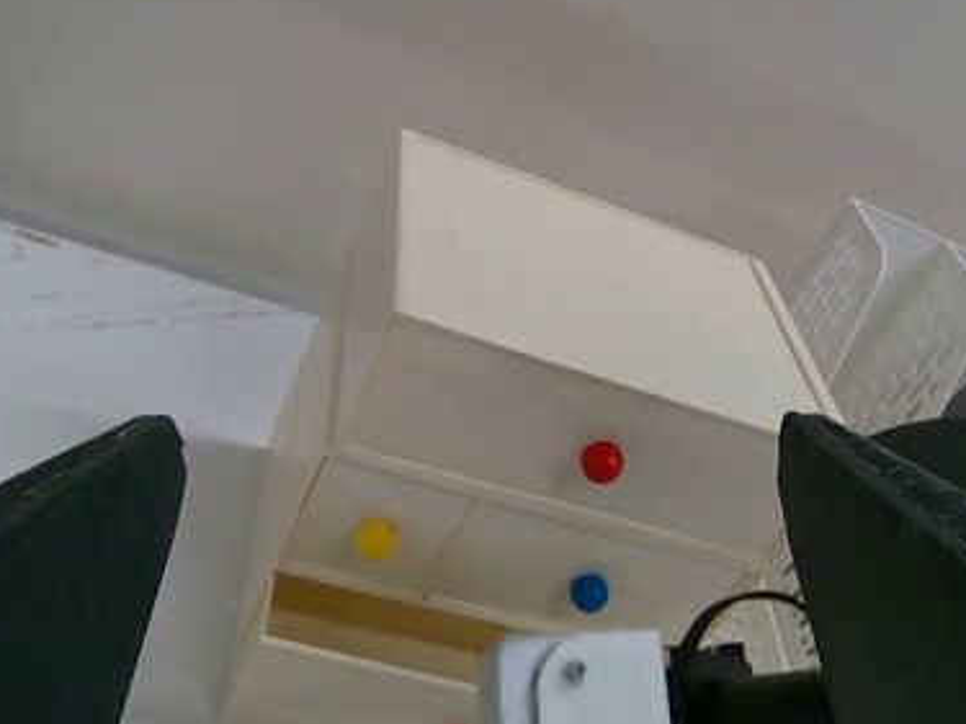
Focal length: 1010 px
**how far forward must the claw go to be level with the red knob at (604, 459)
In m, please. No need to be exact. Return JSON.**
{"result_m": 0.15}

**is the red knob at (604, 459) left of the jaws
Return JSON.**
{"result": false}

